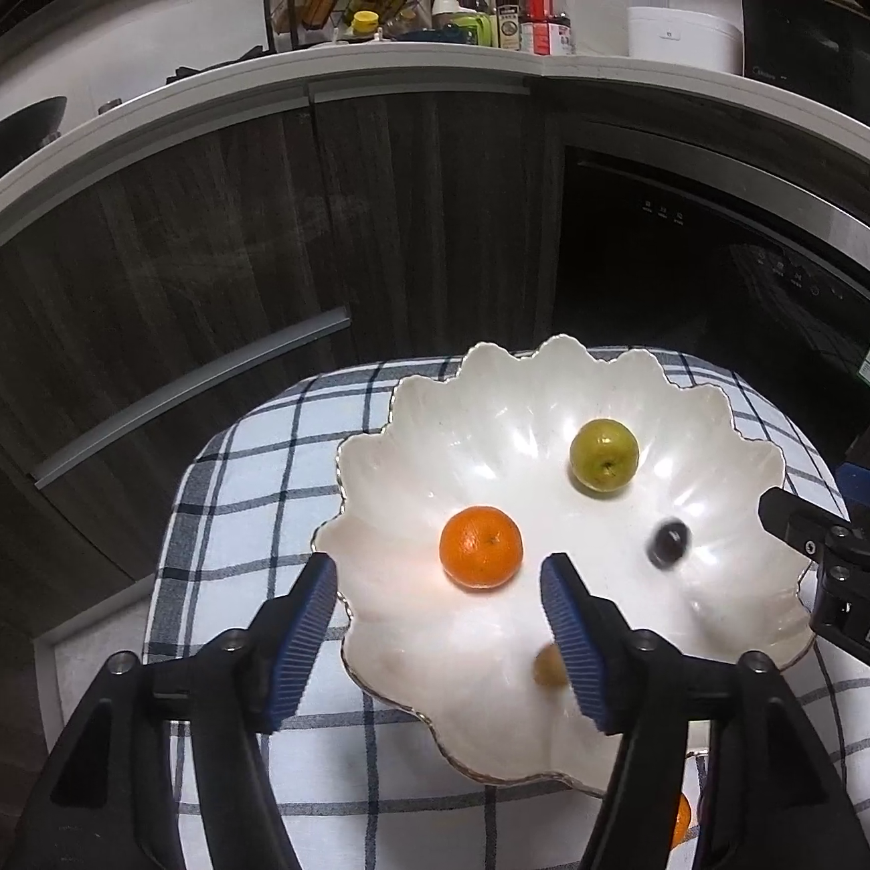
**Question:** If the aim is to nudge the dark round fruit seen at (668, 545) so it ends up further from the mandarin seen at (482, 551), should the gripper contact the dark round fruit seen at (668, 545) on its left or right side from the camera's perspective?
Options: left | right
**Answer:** left

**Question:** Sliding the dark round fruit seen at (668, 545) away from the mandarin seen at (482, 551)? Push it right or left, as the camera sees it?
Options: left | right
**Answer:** right

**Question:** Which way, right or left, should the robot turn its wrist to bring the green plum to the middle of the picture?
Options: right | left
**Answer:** right

